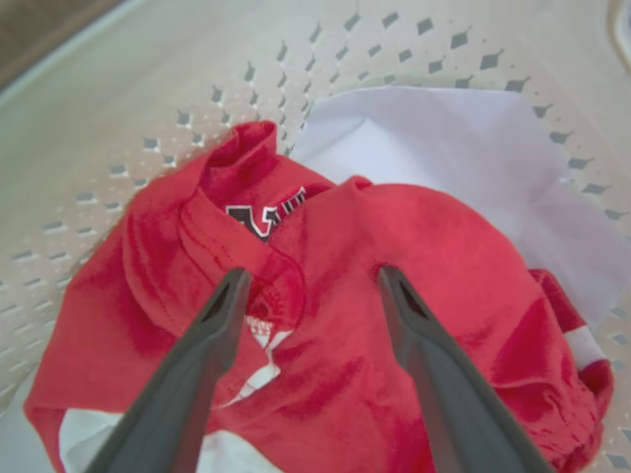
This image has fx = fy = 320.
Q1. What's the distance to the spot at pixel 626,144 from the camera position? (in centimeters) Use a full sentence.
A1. The spot at pixel 626,144 is at a depth of 10.4 cm.

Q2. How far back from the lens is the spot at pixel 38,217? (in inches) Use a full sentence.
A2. The range from the camera to the spot at pixel 38,217 is 3.7 in.

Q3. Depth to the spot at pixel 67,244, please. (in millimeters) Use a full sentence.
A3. The distance between the lens and the spot at pixel 67,244 is 112 mm.

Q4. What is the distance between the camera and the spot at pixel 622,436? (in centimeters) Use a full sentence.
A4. Seen from the camera, the spot at pixel 622,436 lies at a depth of 12.6 cm.

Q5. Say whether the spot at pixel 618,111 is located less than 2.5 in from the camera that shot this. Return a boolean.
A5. False

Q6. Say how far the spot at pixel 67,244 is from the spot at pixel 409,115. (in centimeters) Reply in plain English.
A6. Straight-line distance, the spot at pixel 67,244 to the spot at pixel 409,115: 15.4 cm.

